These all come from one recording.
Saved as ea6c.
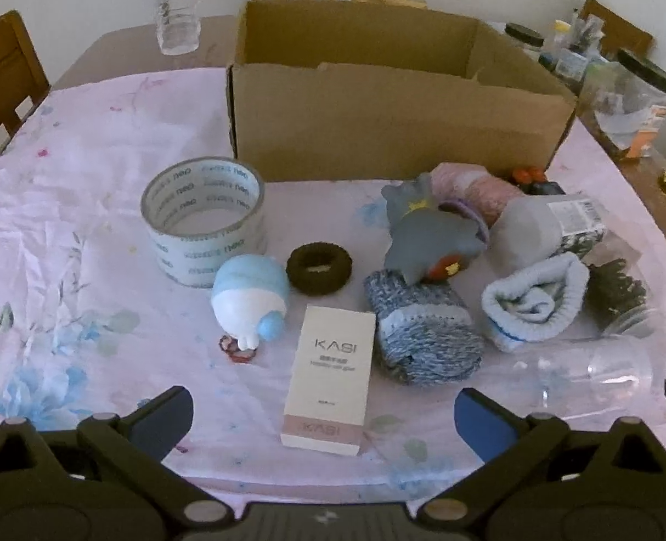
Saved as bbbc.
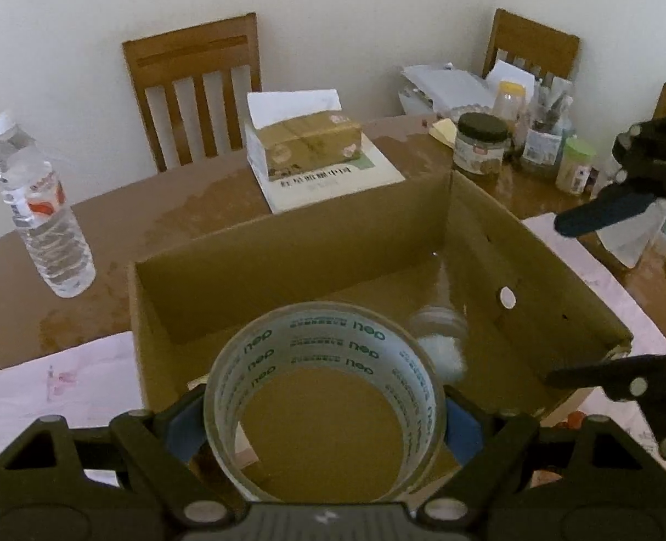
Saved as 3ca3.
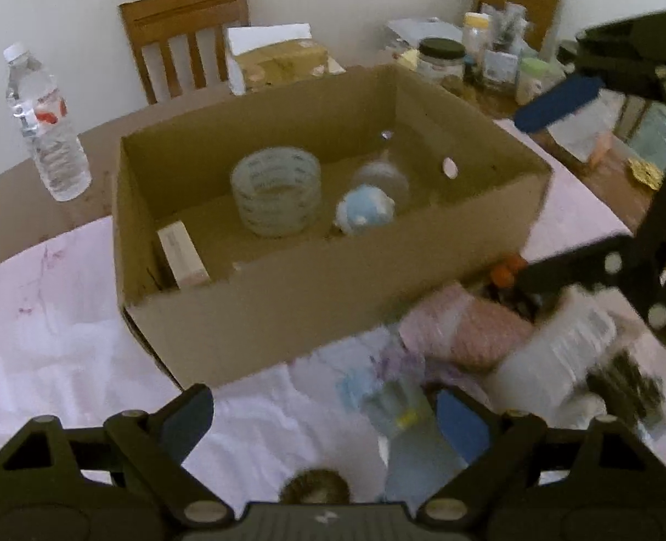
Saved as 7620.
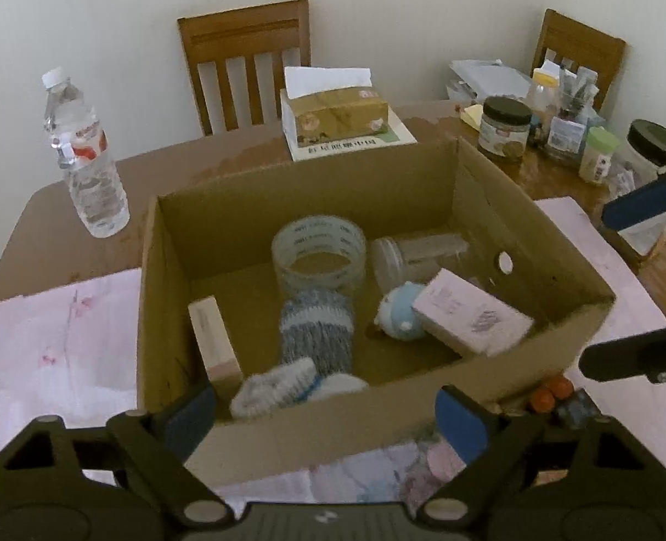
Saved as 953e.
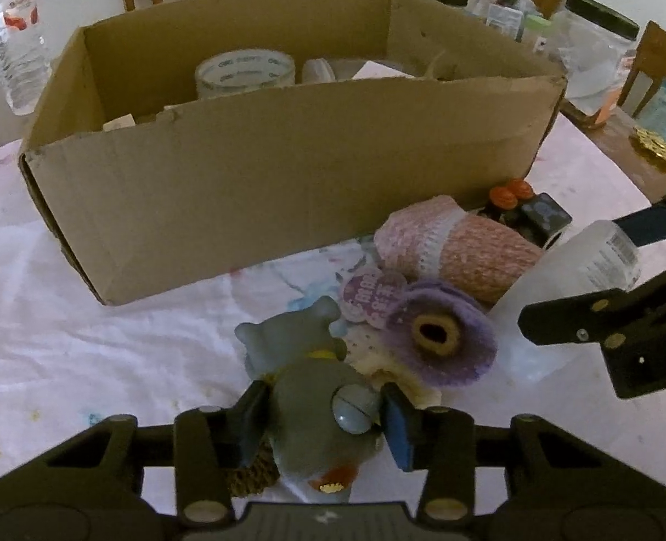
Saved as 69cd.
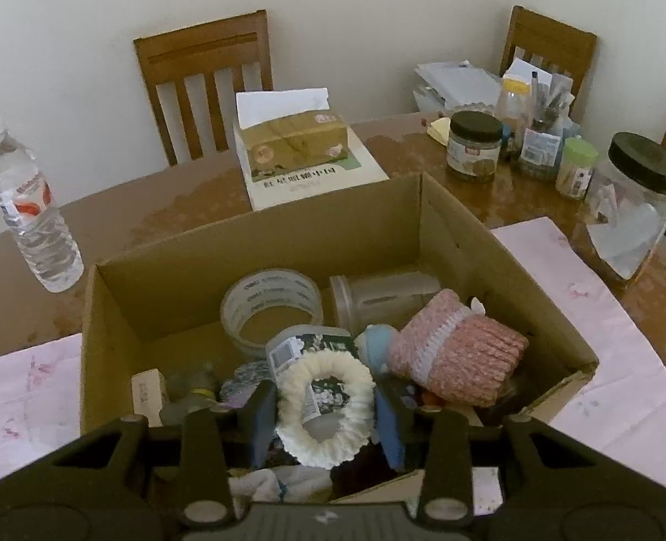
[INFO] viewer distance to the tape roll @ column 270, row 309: 14.6 inches
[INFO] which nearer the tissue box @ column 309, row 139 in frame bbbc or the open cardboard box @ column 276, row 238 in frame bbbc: the open cardboard box
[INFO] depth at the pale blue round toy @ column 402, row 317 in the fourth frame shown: 11.9 inches
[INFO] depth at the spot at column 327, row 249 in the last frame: 14.0 inches
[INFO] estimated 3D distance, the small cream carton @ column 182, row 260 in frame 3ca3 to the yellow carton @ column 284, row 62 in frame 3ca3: 14.1 inches
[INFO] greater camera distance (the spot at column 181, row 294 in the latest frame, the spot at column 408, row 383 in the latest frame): the spot at column 181, row 294 in the latest frame
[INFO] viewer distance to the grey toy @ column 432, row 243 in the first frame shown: 9.0 inches
